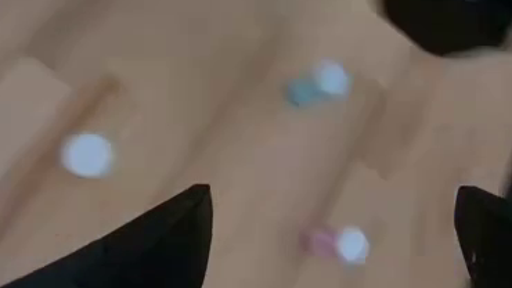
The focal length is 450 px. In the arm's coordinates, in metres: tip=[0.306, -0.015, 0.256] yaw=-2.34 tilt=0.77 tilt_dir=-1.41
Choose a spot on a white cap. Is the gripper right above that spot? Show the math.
White cap: pixel (87, 154)
Spot straight below the gripper: (137, 233)
Gap right in the picture: about -0.045 m
Gap up in the picture: about 0.045 m
Picture right, in the arm's axes = (cos(yaw), sin(yaw)) = (cos(-2.34), sin(-2.34)) = (-0.696, -0.718)
Picture up, in the arm's axes = (-sin(yaw), cos(yaw)) = (0.718, -0.696)
Move = gap right * picture right + gap up * picture up = -0.045 * (-0.696, -0.718) + 0.045 * (0.718, -0.696) = (0.064, 0.001) m
Goal = tip + move = (0.306, -0.015) + (0.064, 0.001) = (0.370, -0.014) m
Distance to move = sqrt(0.064^2 + 0.001^2) = 0.064 m
Lined up (within 0.02 m)? 0.064 >= 0.02, so no
